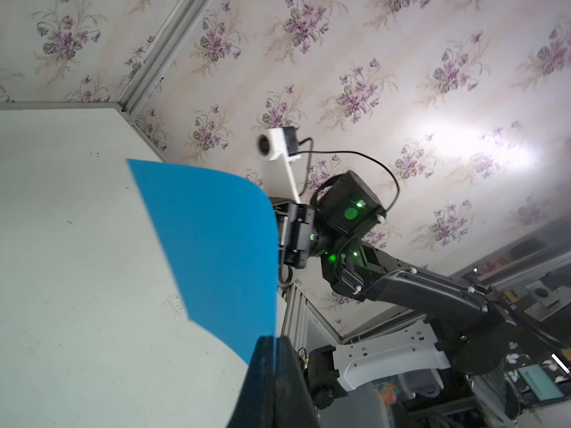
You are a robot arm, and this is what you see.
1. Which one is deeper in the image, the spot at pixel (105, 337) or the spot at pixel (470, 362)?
spot at pixel (470, 362)
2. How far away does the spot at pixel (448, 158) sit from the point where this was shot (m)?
0.678
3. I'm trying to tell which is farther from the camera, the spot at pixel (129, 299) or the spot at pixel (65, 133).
spot at pixel (65, 133)
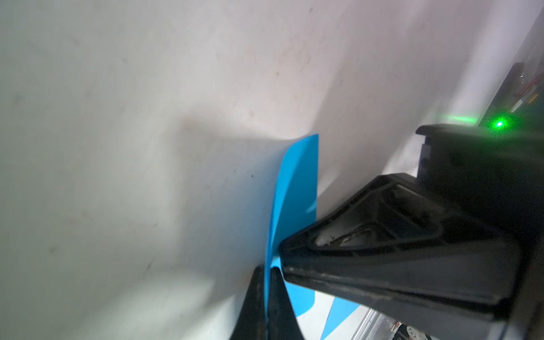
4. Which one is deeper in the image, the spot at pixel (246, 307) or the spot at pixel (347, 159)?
spot at pixel (347, 159)
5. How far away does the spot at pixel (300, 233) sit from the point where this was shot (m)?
0.100
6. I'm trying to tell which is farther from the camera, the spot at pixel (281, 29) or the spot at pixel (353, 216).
spot at pixel (353, 216)
